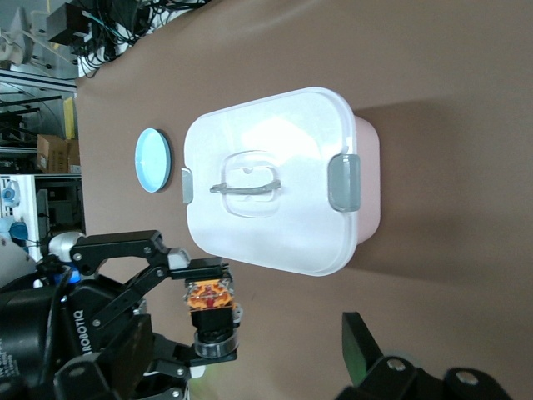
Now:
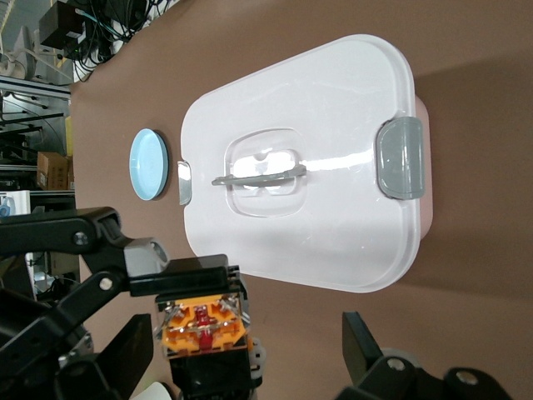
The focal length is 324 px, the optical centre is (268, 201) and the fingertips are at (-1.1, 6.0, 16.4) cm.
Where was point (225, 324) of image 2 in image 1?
[220, 294]
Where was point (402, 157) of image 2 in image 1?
[345, 182]
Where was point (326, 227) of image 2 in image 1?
[294, 227]
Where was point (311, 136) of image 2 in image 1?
[284, 159]
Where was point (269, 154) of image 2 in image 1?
[254, 169]
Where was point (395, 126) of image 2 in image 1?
[340, 159]
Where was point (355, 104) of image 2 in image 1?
[314, 140]
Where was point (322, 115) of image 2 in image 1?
[292, 145]
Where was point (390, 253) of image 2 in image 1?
[335, 249]
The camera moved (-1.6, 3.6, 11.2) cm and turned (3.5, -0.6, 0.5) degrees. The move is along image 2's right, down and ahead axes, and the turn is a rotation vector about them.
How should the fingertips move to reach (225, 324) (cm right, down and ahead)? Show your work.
In image 1: (220, 294)
Lens distortion: small
Without the rotation = (220, 294) rotated by (-3.5, 0.6, -0.5) degrees = (223, 316)
Disparity in y = 316 - 324 = -8 px, too small to triangulate
Depth ≈ 12.6 cm
Right of the camera = (x - centre x) * depth / focal length = (225 - 268) * 12.6 / 324 = -1.7 cm
Down from the camera = (y - centre y) * depth / focal length = (324 - 201) * 12.6 / 324 = 4.8 cm
Offset = (right, down, depth) - fingertips = (-1.7, 4.8, 12.6) - (-1.1, 6.0, 16.4) = (-0.6, -1.2, -3.8) cm
Between the fingers? maybe
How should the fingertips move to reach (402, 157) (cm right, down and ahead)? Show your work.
In image 1: (345, 182)
Lens distortion: small
Without the rotation = (345, 182) rotated by (-3.5, 0.6, -0.5) degrees = (348, 201)
Disparity in x = 348 - 402 = -54 px
Pixels from centre = 348 - 268 = 80 px
Depth = (focal length * move right - pixels from centre * move ahead) / disparity = (324 * (-1.6) - 80 * 11.2) / (-54) = (-518.4 - 896) / (-54) = -1414.4 / (-54) = 26.2 cm
Right of the camera = (x - centre x) * depth / focal length = (402 - 268) * 26.2 / 324 = 10.8 cm
Down from the camera = (y - centre y) * depth / focal length = (157 - 201) * 26.2 / 324 = -3.6 cm
Offset = (right, down, depth) - fingertips = (10.8, -3.6, 26.2) - (-1.1, 6.0, 16.4) = (11.9, -9.6, 9.8) cm
Between the fingers? no
